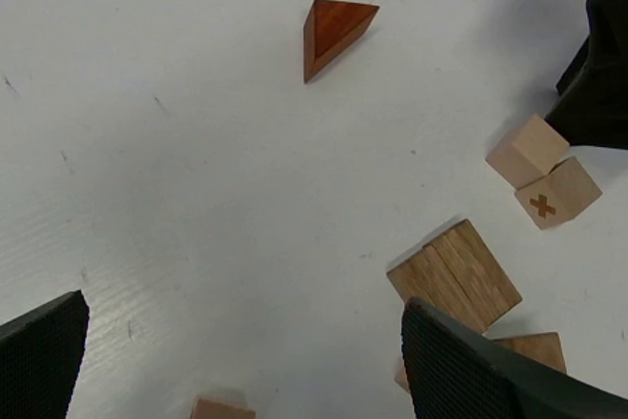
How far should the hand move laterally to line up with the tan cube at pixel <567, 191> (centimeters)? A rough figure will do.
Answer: Right: 19 cm
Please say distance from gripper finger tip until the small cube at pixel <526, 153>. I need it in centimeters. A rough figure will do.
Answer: 26 cm
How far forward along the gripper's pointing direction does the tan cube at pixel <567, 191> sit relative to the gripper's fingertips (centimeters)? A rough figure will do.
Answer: 15 cm
